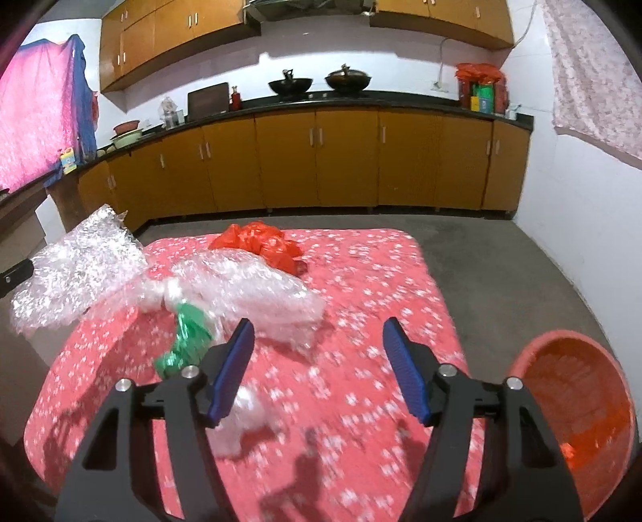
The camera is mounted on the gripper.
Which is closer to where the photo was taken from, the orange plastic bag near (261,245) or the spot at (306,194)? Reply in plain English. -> The closer one is the orange plastic bag near (261,245).
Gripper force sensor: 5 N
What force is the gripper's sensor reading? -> The gripper force sensor reads 5 N.
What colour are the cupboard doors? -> Brown
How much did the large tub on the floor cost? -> Can't tell from the photo
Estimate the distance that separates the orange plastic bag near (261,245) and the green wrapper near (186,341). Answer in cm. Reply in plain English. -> Looks like 15.3 cm.
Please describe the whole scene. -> A gripper is held over a table covered with a patterned cloth, with several crumpled plastic bags and wrappings on it. Behind it is a kitchen with a curved counter, cupboards above and below, and two dark pans on the raised worktop. A large tub stands on the floor to the right.
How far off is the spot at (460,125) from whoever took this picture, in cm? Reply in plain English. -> I'd estimate 117.7 cm.
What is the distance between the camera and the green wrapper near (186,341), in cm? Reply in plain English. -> Somewhere near 18.9 cm.
